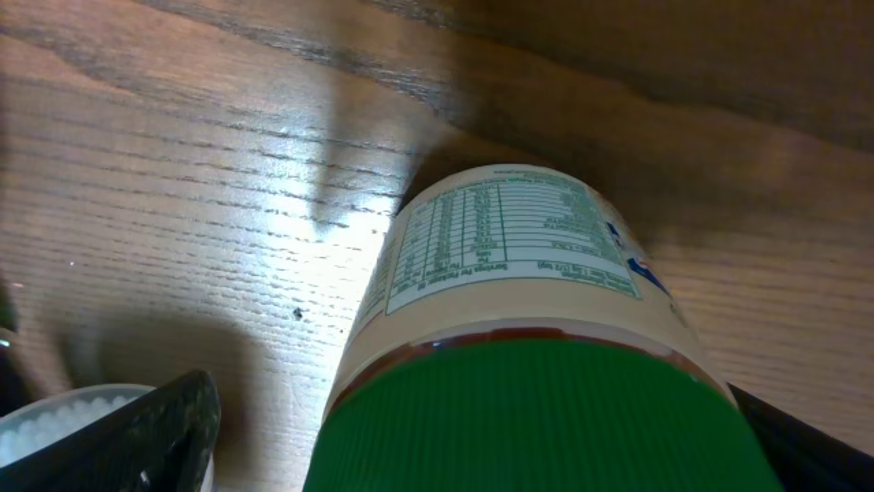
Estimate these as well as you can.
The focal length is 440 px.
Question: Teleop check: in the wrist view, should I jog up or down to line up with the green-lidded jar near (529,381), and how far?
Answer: Up: 1.3 inches.

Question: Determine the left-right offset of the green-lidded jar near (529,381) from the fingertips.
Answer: Right: 0.5 inches.

